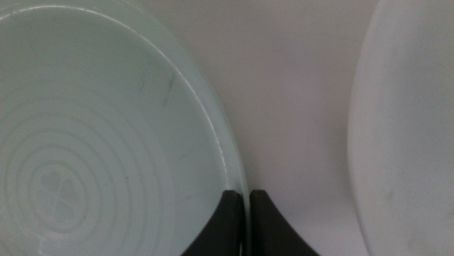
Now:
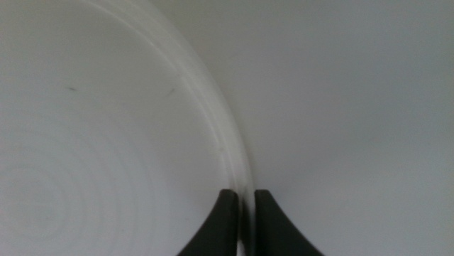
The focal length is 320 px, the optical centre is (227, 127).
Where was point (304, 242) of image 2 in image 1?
on the gripper
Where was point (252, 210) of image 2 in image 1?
on the gripper
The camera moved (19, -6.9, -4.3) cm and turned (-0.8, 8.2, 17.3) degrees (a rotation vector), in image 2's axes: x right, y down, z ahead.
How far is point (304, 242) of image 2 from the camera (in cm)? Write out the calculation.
Match in image 1: it moves with the camera, so can't triangulate
Estimated depth ≈ 8.1 cm
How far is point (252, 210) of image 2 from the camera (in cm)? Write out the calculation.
Match in image 1: it moves with the camera, so can't triangulate
Estimated depth ≈ 13.5 cm
